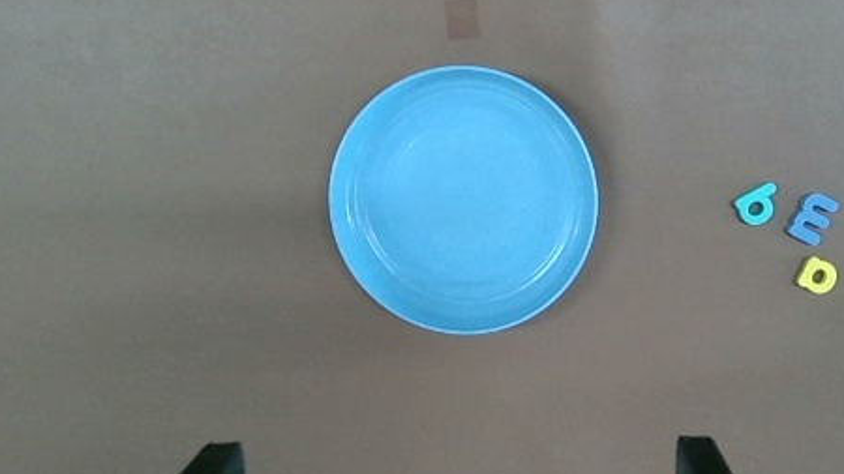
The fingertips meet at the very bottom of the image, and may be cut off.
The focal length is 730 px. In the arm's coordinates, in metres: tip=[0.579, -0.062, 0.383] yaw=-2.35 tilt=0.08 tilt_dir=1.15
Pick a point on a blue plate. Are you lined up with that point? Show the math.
Blue plate: pixel (464, 178)
Going straight down, the gripper lands at: (537, 201)
Offset right in the image ≈ -0.055 m
Offset up in the image ≈ 0.017 m
Image right, in the arm's axes = (cos(yaw), sin(yaw)) = (cos(-2.35), sin(-2.35)) = (-0.703, -0.711)
Image up, in the arm's axes = (-sin(yaw), cos(yaw)) = (0.711, -0.703)
Move = offset right × image right + offset up × image up = -0.055 × (-0.703, -0.711) + 0.017 × (0.711, -0.703) = (0.051, 0.027) m
Target = tip + move = (0.579, -0.062) + (0.051, 0.027) = (0.630, -0.035) m
Distance to move = √(0.051² + 0.027²) = 0.058 m
Lined up (within 0.02 m)? 0.058 ≥ 0.02, so no
